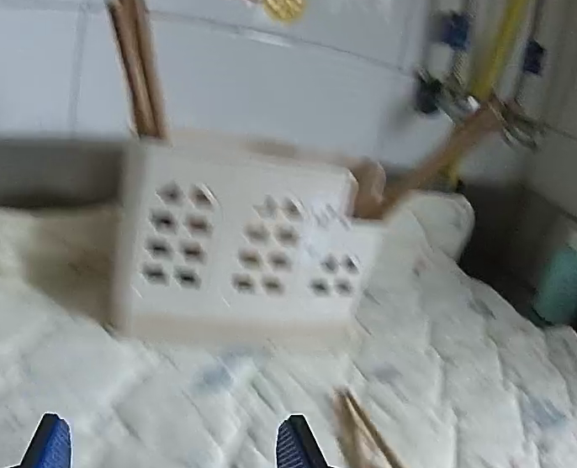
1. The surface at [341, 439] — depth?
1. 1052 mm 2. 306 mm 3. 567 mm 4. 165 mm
2
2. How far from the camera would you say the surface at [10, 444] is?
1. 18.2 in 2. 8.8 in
2
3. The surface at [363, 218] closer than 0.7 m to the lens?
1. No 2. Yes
2
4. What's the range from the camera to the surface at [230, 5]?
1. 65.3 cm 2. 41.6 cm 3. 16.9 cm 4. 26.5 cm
2
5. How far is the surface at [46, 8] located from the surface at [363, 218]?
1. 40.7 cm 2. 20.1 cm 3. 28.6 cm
3
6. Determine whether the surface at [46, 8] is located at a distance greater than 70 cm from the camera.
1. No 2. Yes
1
